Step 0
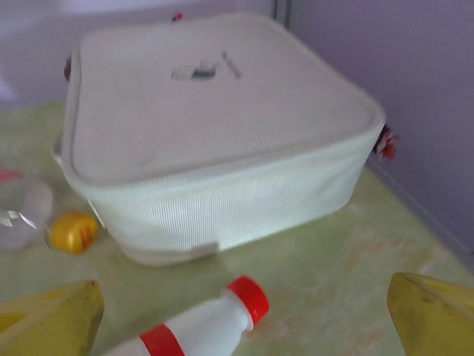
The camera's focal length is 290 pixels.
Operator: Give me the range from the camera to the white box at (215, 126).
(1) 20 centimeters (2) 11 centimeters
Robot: 1
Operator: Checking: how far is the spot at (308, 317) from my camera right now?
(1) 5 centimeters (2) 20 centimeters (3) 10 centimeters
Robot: 2
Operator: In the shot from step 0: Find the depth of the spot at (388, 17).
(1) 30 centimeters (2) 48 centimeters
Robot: 1
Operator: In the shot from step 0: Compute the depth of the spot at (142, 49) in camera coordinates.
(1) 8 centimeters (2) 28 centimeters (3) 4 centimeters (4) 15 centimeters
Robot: 2
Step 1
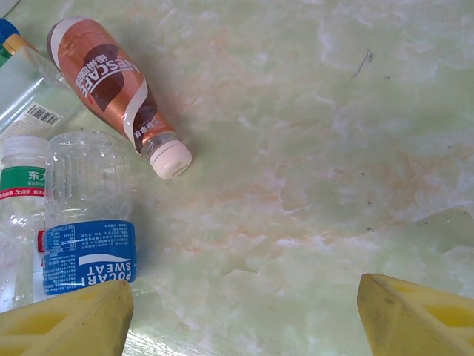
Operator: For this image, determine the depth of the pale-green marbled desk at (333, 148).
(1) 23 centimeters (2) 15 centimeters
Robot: 1
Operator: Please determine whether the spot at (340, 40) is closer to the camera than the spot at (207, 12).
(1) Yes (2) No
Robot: 1
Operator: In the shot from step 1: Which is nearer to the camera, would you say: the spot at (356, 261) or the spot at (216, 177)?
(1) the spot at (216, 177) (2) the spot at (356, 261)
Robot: 2
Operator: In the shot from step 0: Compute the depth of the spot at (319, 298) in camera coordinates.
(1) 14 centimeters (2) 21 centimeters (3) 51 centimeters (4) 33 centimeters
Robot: 2
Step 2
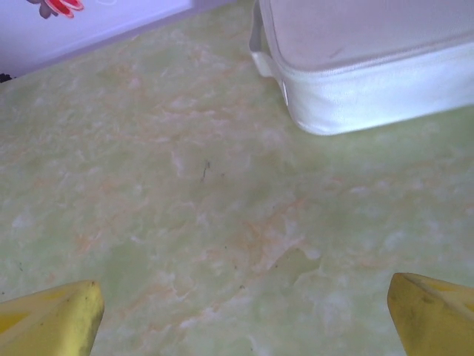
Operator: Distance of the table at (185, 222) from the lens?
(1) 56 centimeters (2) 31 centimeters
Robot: 2
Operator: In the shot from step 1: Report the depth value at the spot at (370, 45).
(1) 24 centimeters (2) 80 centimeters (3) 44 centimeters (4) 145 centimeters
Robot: 1
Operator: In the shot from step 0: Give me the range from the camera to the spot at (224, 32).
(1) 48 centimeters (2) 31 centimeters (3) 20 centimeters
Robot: 2
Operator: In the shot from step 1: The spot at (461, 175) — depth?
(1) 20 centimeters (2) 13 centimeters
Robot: 1
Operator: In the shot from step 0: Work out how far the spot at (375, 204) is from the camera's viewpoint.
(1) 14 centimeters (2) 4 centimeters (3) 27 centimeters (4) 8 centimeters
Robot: 3
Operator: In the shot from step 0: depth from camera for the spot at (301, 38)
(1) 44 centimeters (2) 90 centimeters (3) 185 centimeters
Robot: 1
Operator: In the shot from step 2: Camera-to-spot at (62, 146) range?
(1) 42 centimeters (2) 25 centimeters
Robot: 1
